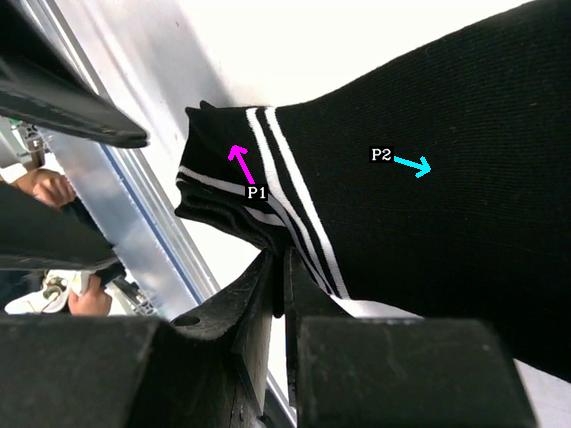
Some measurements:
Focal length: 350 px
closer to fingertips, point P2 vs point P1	Point P1
